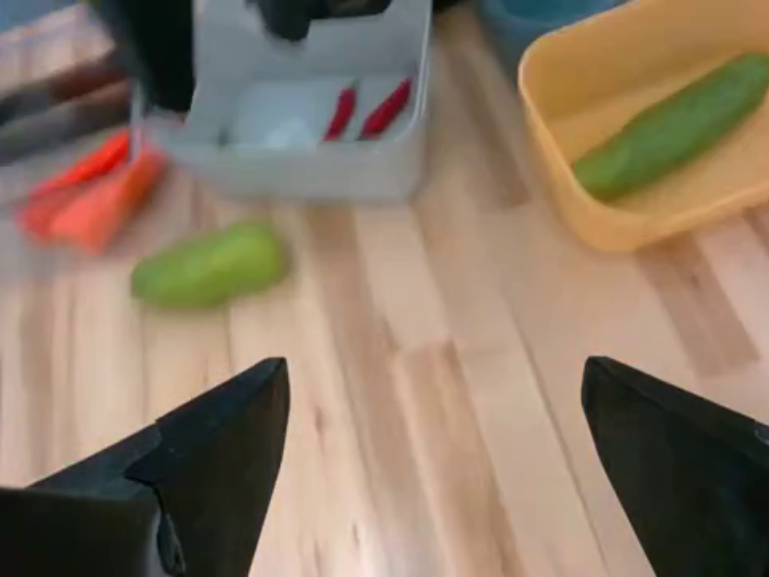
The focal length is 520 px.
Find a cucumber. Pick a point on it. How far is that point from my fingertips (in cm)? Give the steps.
Where the fingertips would meet: pixel (436, 385), depth ≈ 11.0 cm
Cucumber: pixel (680, 127), depth ≈ 33.9 cm
Forward = object depth − fingertip depth = 33.9 − 11.0 = 22.9 cm
Right of the fingertips ≈ 18.2 cm
Down from the fingertips ≈ -12.9 cm
Straight-line distance = √(forward² + right² + down²) = √(22.9² + 18.2² + (-12.9)²) = 32.0 cm
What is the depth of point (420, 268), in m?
0.378
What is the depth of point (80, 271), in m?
0.435
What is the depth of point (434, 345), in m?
0.356
